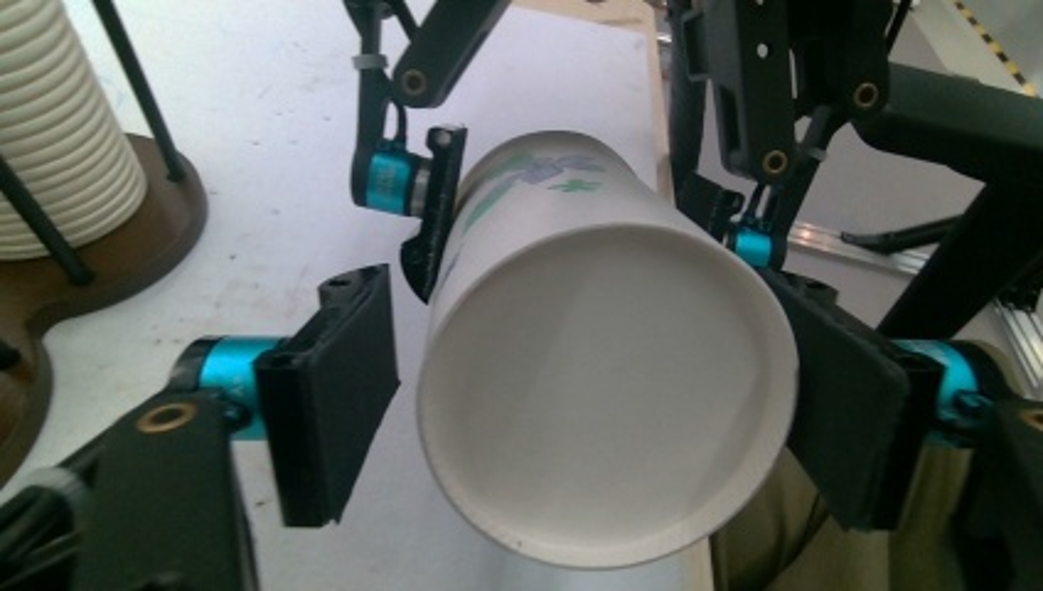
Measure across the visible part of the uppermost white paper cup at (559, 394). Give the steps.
Actual size ≈ 5.1 cm
Endpoints: (461, 510), (700, 229)
Size in pixels = √((700 − 461)² + (510 − 229)²) = 369 px
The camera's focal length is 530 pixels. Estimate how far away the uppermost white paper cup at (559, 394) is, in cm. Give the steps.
Distance from the camera = focal length × actual size / size in pixels = 530 × 5.1 / 369 = 7.3 cm
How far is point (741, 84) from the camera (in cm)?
11.5
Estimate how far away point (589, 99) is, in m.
0.365
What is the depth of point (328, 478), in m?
0.073
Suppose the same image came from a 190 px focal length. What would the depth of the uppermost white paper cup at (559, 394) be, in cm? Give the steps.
Distance from the camera = focal length × actual size / size in pixels = 190 × 5.1 / 369 = 2.6 cm
